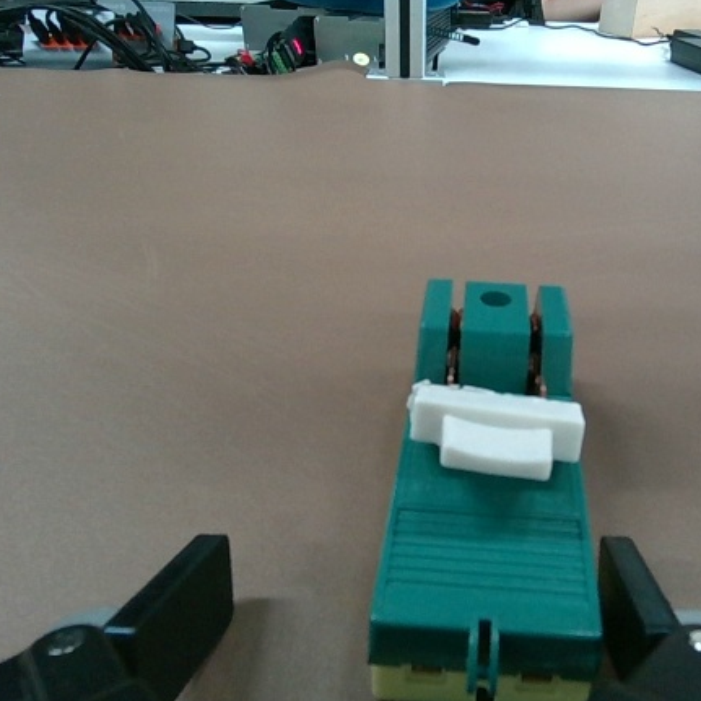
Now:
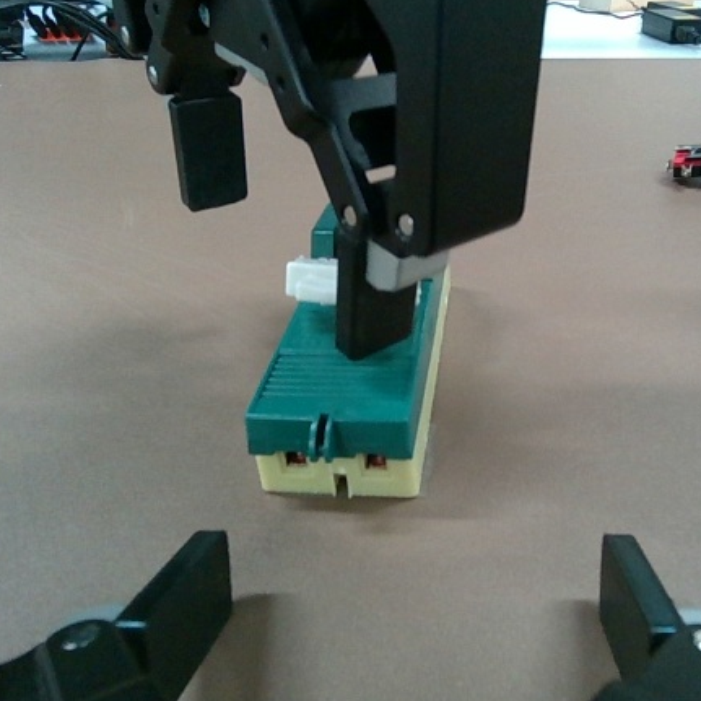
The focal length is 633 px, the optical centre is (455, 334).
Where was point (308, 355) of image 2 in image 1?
[438, 511]
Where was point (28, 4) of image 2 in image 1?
[31, 7]
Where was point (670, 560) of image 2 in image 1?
out of view
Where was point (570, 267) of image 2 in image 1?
[682, 350]
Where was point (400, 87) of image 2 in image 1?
moved
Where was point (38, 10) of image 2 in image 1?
[41, 14]
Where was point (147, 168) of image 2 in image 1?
[168, 202]
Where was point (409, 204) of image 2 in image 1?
moved
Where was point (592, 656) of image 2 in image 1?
out of view
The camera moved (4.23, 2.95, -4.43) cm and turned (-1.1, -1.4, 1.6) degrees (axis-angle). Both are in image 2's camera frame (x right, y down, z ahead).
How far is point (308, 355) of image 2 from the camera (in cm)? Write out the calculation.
In image 1: (438, 511)
Lens distortion: small
With the camera's turn undone = (438, 511) rotated by (1.1, 1.4, -1.6) degrees = (458, 498)
Shift in x = 458 - 308 = 150 px
Pixels from centre = 458 - 455 = 3 px
Depth = (focal length * move right - pixels from centre * move ahead) / shift = (633 * 4.23 - 3 * (-4.43)) / 150 = (2677.59 - (-13.29)) / 150 = 2690.88 / 150 = 17.9 cm
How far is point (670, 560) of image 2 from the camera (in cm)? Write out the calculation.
In image 1: out of view, so can't triangulate
Depth: about 15.6 cm
